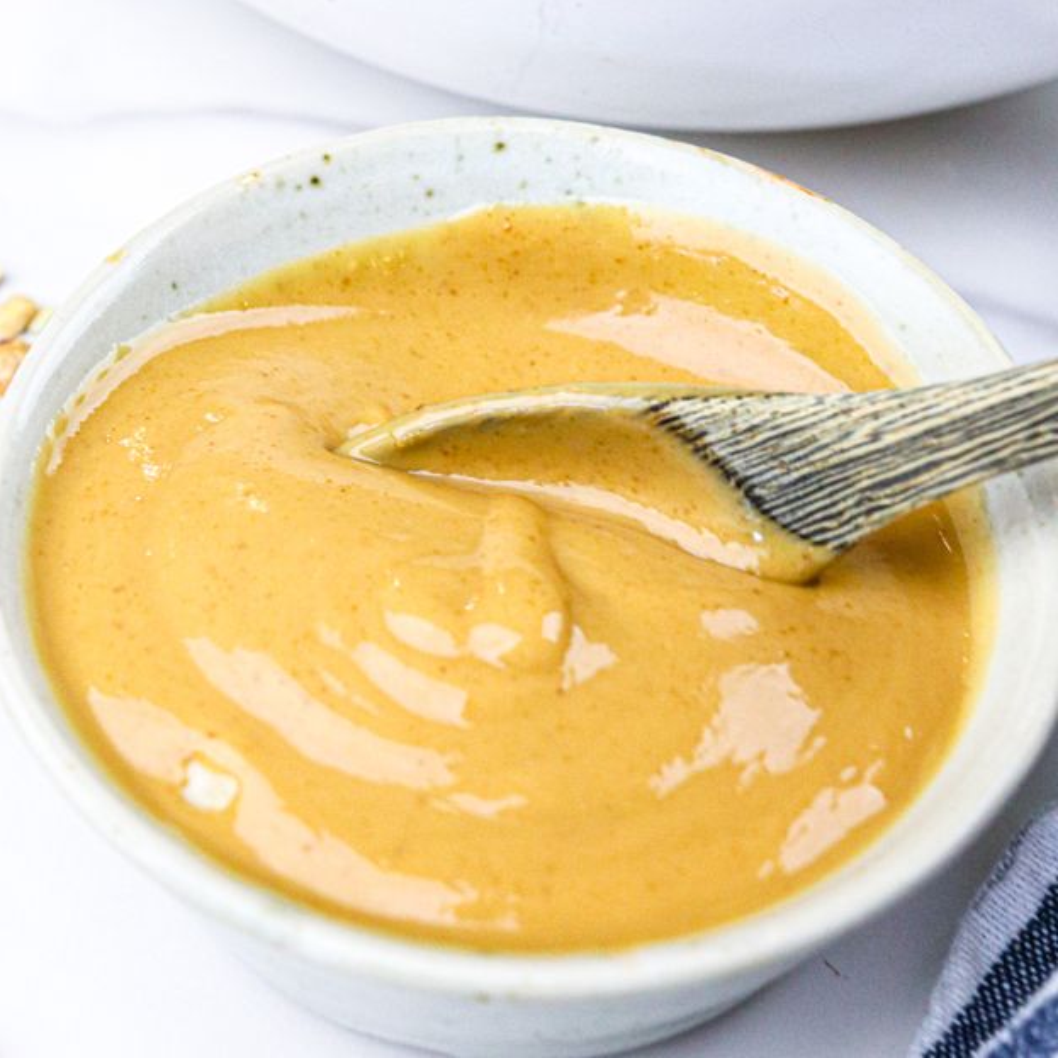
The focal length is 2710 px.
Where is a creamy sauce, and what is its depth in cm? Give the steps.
Position in the image: (491, 602)
Edges: (36, 506), (967, 690)
Apparent size = √((967 - 36)² + (690 - 506)²) = 949 px
Real size ≈ 9.7 cm
Depth = focal length · real size / apparent size = 2710 · 9.7 / 949 = 27.7 cm
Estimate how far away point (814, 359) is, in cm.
31.0
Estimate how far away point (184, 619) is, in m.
0.28
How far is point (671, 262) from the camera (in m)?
0.32
